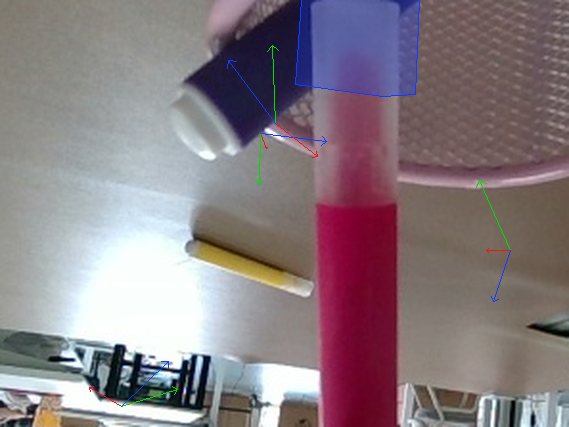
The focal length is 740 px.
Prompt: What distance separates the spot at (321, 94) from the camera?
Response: 12.4 cm.

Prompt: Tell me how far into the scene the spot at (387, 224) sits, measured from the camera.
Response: 12.7 cm.

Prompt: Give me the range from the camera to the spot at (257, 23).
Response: 13.2 cm.

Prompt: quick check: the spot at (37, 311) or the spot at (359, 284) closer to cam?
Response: The spot at (359, 284).

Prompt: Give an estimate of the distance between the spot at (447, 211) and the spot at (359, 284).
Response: 35.3 cm.

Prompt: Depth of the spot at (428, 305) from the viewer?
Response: 71.8 cm.

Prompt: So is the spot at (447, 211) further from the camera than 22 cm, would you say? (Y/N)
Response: Y.

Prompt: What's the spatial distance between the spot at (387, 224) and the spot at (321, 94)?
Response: 2.4 cm.

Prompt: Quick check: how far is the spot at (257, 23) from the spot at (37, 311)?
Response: 101.0 cm.

